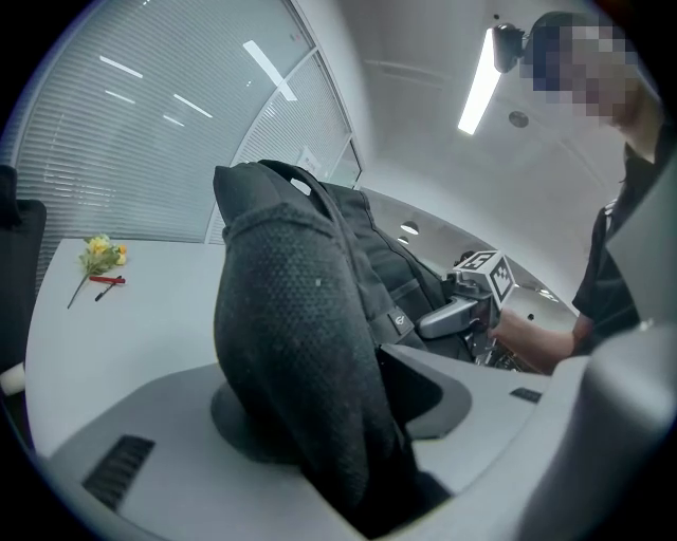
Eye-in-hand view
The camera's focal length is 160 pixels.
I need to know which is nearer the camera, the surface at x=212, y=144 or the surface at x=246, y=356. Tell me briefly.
The surface at x=246, y=356 is in front.
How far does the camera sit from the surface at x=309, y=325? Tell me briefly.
Depth: 6.4 centimeters.
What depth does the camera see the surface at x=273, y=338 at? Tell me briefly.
It's about 6.0 centimeters away.
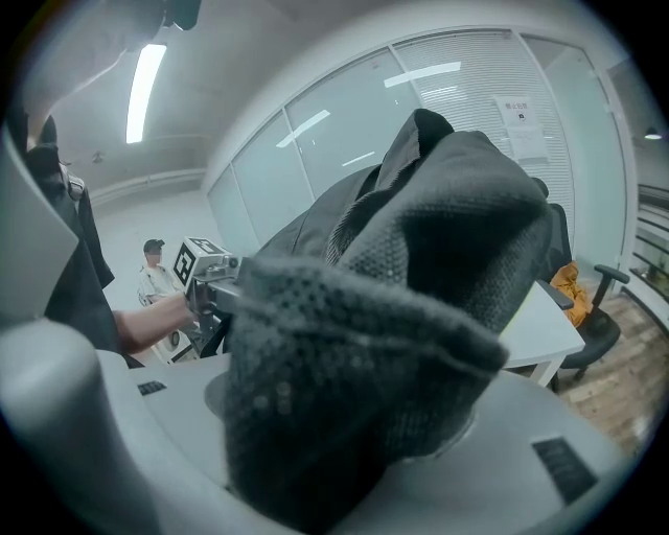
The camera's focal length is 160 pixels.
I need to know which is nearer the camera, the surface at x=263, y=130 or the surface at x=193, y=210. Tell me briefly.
The surface at x=263, y=130 is in front.
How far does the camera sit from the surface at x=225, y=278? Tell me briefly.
Depth: 22.8 centimeters.
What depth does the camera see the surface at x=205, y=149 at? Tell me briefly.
It's about 184.2 centimeters away.
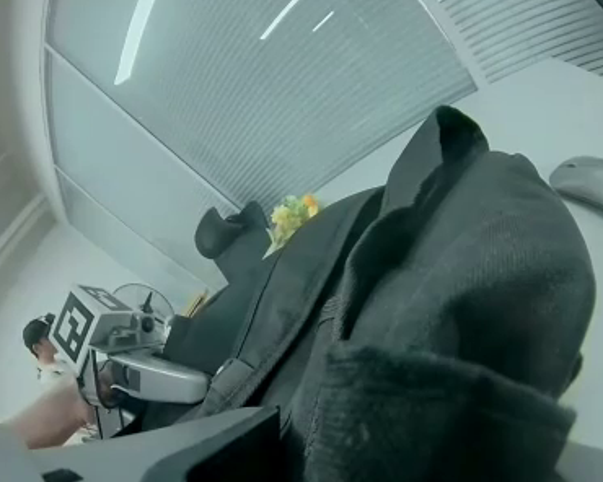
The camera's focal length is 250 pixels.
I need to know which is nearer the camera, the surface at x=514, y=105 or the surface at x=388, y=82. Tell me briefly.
The surface at x=514, y=105 is in front.
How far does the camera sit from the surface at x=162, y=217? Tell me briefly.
Depth: 157.3 centimeters.
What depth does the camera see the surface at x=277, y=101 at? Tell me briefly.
It's about 80.4 centimeters away.
